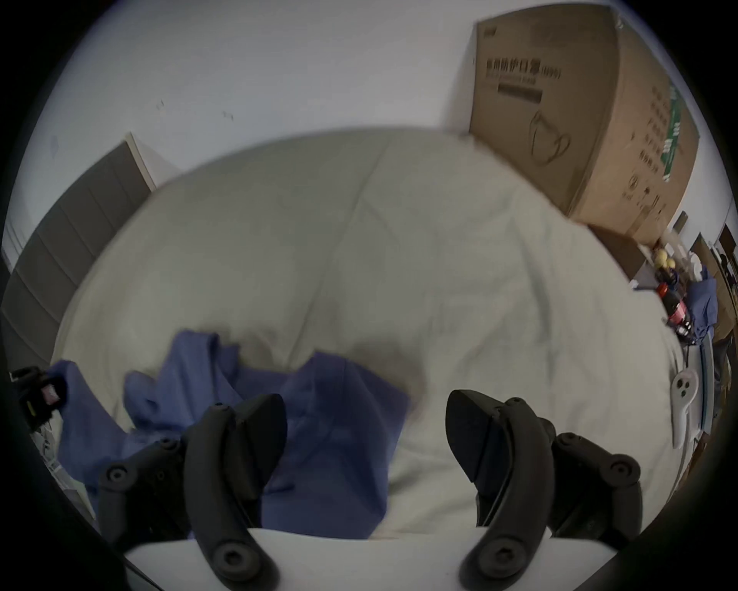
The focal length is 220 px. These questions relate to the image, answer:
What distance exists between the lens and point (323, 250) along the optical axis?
0.24m

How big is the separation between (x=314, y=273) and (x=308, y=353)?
0.278ft

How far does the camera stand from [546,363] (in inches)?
5.87

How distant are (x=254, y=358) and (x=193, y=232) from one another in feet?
0.99

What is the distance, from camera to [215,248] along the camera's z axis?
26.1 cm

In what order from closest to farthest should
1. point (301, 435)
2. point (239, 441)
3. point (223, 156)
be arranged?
point (239, 441)
point (301, 435)
point (223, 156)

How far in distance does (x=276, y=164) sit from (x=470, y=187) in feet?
1.43

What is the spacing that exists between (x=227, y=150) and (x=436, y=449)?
110.8 centimetres

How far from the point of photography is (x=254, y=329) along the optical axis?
7.23 inches

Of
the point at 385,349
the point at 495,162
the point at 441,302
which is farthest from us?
the point at 495,162

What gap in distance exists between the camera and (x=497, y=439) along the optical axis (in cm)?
6.0

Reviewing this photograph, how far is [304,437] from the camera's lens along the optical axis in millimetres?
116

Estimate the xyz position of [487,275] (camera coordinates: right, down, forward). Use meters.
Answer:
(0.124, -0.022, 0.208)

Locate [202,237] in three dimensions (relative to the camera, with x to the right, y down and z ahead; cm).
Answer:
(-27.3, -9.5, 28.2)

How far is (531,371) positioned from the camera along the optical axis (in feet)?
0.48

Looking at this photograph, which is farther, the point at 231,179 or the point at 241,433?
the point at 231,179

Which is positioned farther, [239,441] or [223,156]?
[223,156]

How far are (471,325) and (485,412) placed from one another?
11.2cm

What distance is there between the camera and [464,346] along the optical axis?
16.6 centimetres

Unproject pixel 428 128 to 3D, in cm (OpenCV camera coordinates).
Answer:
(21.3, -60.6, 62.0)

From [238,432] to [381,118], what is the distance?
91.2cm

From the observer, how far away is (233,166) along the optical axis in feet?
1.62

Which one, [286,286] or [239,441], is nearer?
[239,441]
